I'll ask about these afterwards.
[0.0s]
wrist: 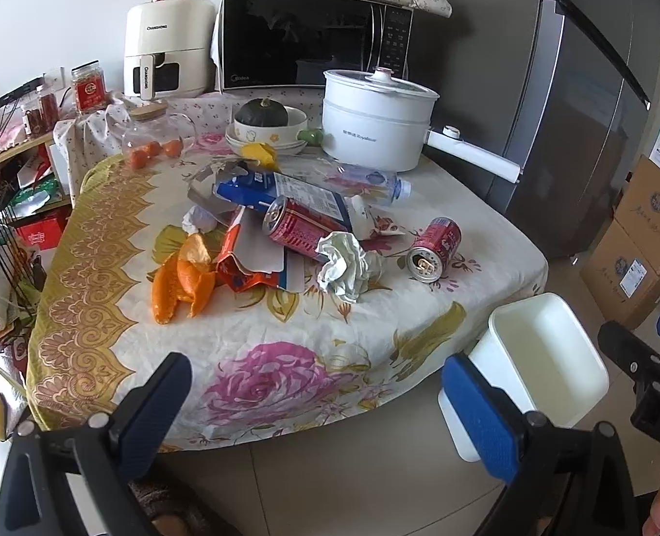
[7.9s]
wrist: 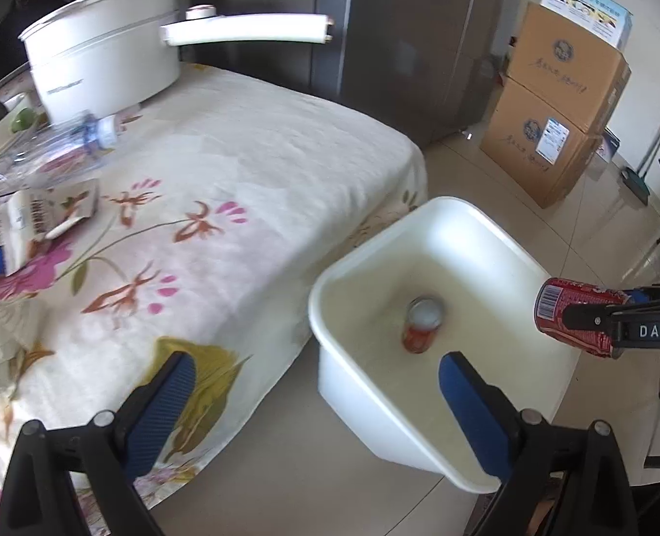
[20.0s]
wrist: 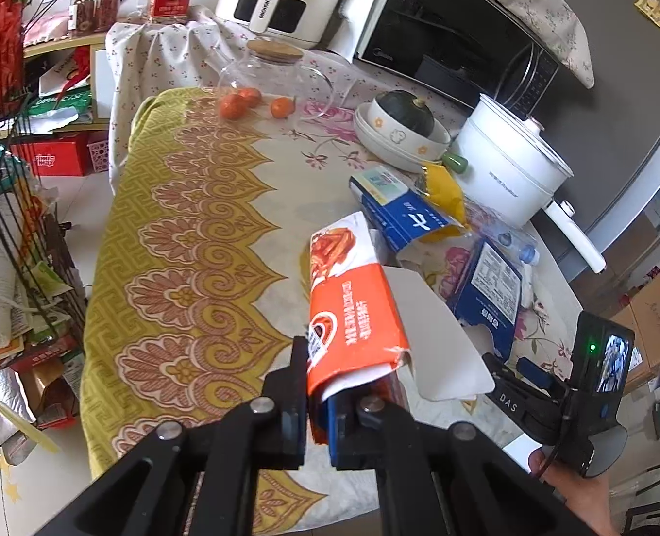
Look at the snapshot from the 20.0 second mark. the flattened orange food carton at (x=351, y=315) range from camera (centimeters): 10.0
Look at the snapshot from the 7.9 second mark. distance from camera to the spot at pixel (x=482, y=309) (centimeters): 34.1
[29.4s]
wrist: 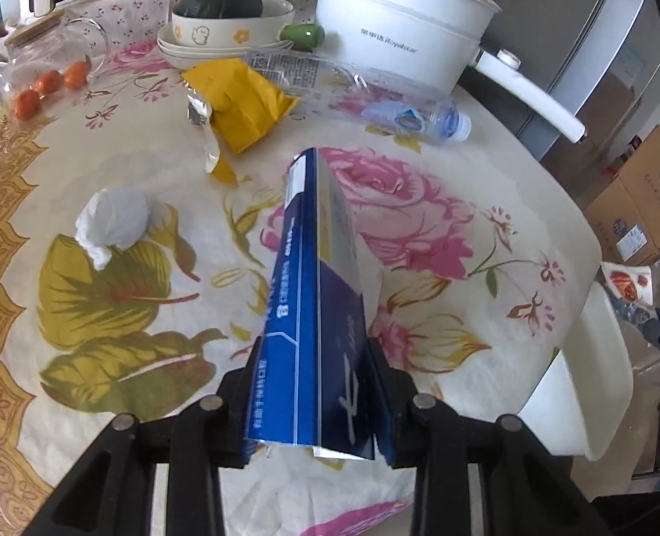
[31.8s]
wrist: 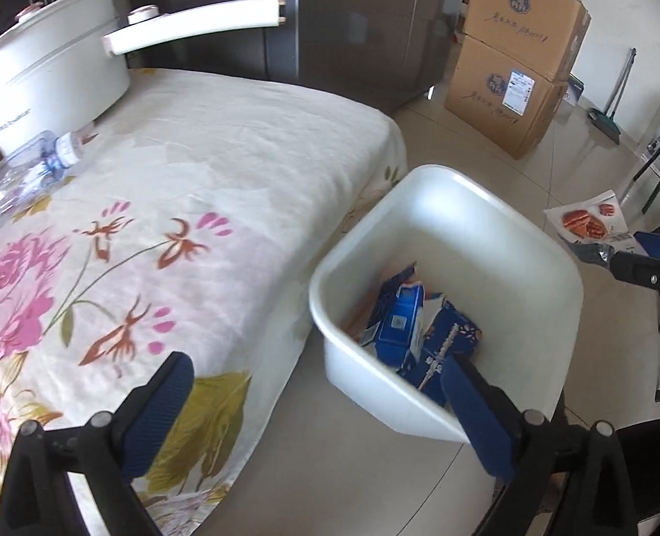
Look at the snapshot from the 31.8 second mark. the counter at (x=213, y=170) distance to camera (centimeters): 19.5
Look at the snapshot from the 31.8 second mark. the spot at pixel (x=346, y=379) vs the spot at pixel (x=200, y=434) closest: spot at pixel (x=200, y=434)
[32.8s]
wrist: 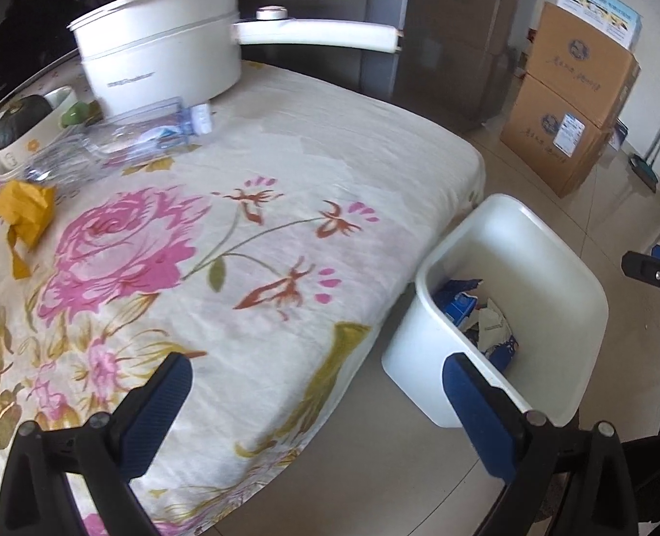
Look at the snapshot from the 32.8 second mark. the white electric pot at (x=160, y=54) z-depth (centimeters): 22.0
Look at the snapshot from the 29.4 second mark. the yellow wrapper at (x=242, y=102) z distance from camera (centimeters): 20.1
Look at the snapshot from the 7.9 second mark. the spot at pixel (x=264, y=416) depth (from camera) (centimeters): 38.3
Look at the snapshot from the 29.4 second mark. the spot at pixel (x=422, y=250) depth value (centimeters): 20.6
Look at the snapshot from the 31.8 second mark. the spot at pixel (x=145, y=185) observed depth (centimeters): 18.6
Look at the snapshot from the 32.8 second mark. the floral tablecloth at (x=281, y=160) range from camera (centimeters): 25.4
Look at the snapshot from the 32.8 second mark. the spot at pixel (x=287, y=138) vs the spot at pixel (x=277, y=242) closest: spot at pixel (x=277, y=242)
